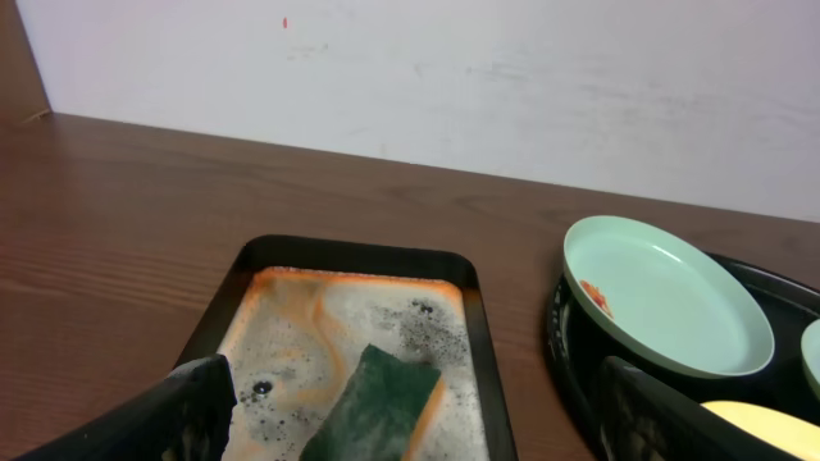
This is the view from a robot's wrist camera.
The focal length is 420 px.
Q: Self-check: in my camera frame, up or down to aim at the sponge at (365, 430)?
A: down
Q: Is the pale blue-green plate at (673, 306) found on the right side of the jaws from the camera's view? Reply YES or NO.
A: YES
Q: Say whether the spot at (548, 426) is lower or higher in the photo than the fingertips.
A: lower
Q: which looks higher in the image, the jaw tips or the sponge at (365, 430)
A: the jaw tips
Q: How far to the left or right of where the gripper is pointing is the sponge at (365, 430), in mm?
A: left 25mm
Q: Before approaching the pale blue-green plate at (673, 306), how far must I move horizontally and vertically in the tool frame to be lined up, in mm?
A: right 236mm, down 154mm
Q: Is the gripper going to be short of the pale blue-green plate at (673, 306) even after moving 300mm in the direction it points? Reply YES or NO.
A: NO
